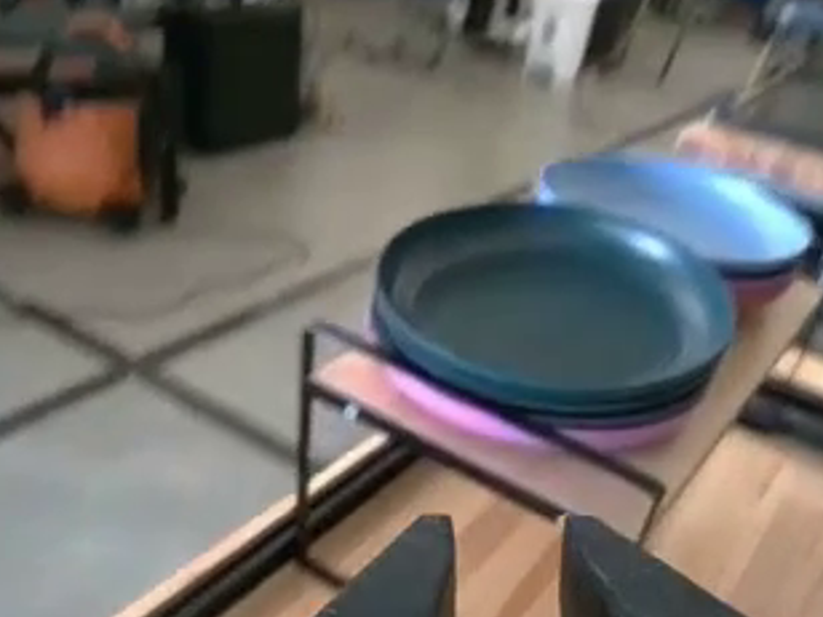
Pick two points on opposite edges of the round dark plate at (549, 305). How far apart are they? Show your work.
True size ≈ 19.1 cm
Edge pixels: (378, 289), (732, 327)
Size in the image = √((732 - 378)² + (327 - 289)²) = 356 px
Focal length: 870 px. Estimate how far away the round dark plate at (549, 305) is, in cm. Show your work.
Depth = focal length · true size / size in the image = 870 · 19.1 / 356 = 46.7 cm
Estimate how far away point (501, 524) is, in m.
0.623
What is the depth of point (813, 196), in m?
1.623
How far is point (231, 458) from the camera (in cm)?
202.9
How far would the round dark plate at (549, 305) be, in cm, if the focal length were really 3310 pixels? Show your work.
Depth = focal length · true size / size in the image = 3310 · 19.1 / 356 = 177.6 cm
